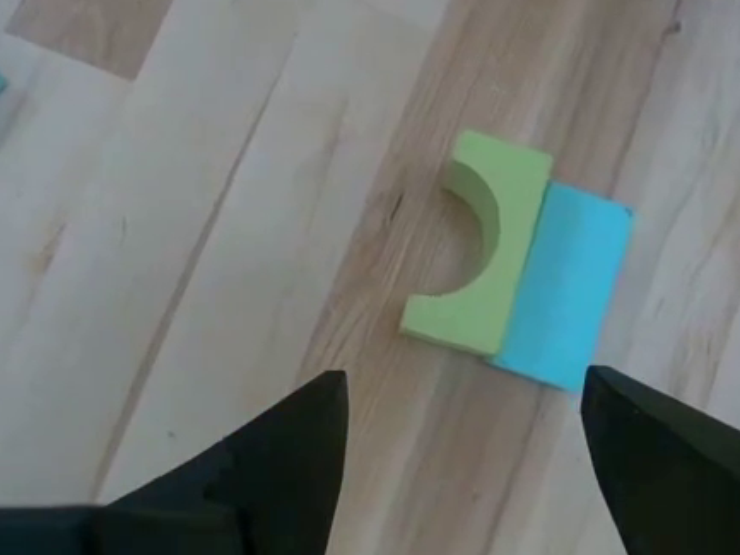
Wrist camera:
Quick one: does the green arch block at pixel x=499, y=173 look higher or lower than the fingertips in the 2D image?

higher

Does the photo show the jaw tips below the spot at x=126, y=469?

no

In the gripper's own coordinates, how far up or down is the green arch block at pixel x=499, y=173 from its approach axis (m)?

up 0.033 m

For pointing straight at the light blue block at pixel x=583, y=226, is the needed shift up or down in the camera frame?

up

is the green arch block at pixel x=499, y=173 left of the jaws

no

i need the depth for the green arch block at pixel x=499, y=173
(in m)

0.159 m

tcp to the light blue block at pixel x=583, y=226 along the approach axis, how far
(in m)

0.075 m

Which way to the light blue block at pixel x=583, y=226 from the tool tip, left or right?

right

